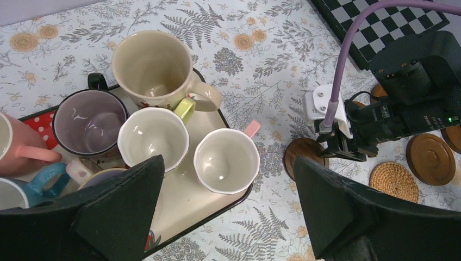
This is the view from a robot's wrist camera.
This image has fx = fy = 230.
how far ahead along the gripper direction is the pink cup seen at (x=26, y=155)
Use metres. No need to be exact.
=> 0.07 m from the fingertips.
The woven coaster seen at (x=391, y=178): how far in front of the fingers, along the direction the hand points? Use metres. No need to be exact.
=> 0.15 m ahead.
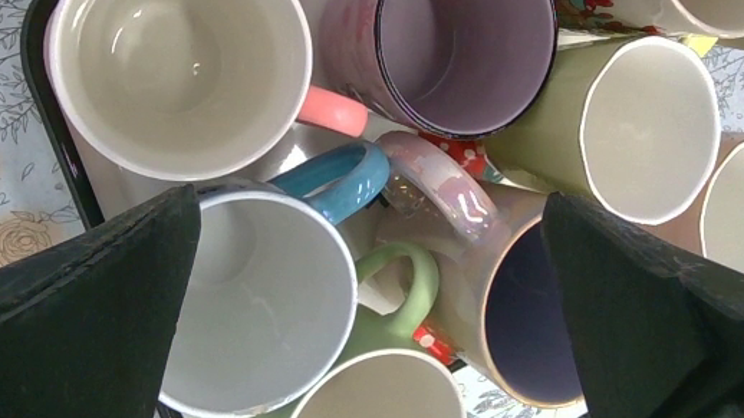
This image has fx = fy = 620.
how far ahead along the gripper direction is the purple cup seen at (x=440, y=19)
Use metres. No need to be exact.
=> 0.18 m from the fingertips.
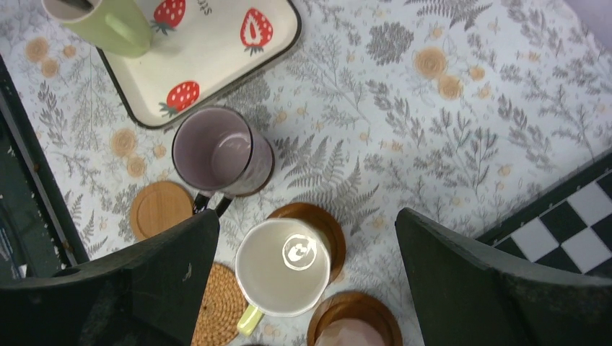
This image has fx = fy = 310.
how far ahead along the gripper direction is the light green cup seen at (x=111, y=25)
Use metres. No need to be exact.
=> 0.29 m from the fingertips.
